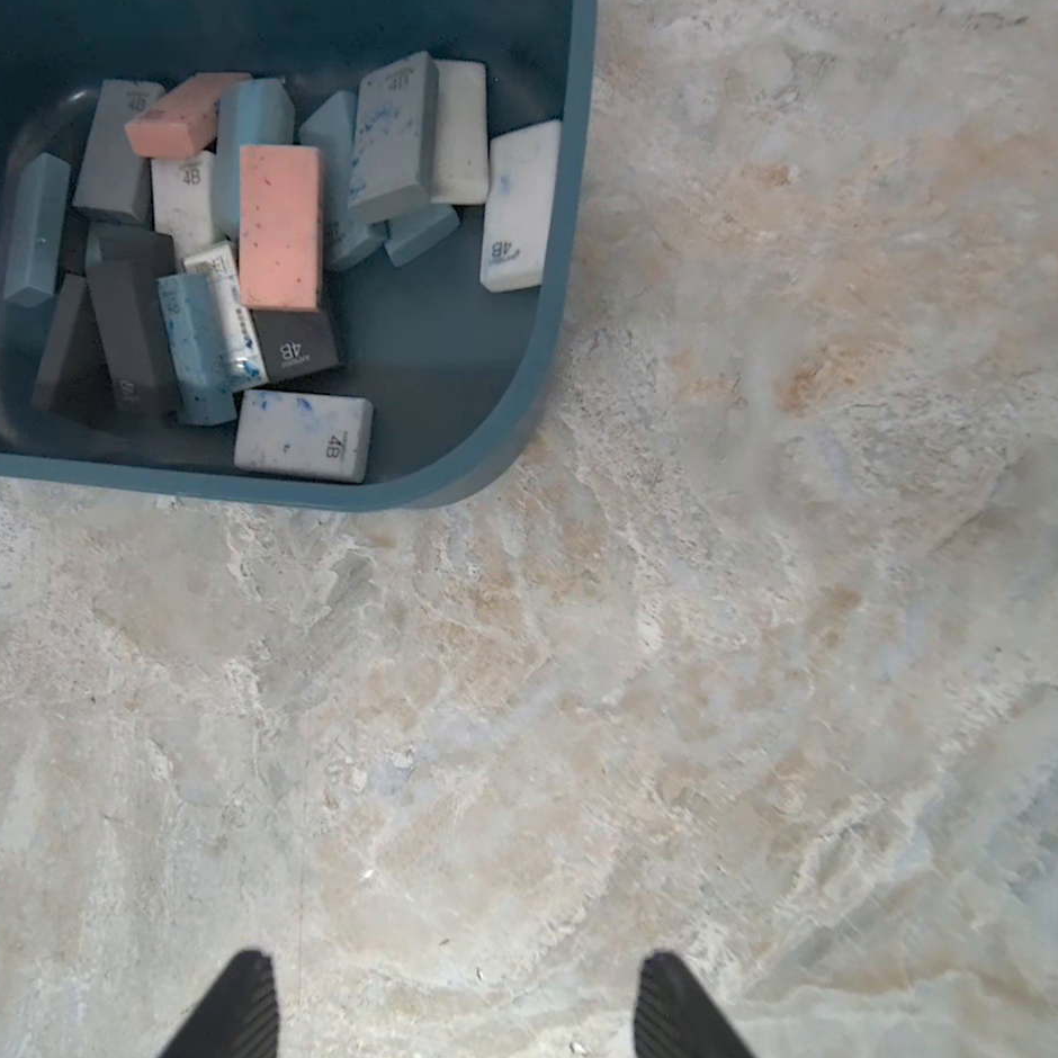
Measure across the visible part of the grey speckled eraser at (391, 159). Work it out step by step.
True size ~ 4.7 cm
Opposite edges: (388, 219), (396, 62)
Size in pixels = sqrt((396 - 388)**2 + (219 - 62)**2) = 157 px
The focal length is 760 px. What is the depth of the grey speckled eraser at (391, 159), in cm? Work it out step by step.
Distance from the camera = focal length * true size / size in pixels = 760 * 4.7 / 157 = 22.8 cm
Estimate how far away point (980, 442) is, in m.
0.210
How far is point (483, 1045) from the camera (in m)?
0.228
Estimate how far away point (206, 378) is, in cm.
24.4
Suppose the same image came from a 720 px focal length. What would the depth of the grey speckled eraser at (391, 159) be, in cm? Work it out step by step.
Distance from the camera = focal length * true size / size in pixels = 720 * 4.7 / 157 = 21.6 cm
